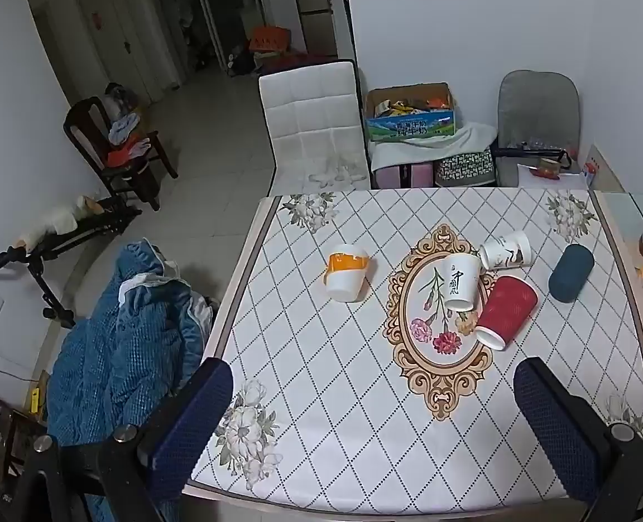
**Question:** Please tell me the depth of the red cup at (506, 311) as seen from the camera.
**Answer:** 507 mm

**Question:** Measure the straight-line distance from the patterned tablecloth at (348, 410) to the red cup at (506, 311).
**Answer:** 316 mm

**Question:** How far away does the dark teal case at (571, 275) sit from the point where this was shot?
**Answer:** 518 mm

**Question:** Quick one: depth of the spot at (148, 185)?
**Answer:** 2372 mm

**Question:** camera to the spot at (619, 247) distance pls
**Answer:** 582 mm

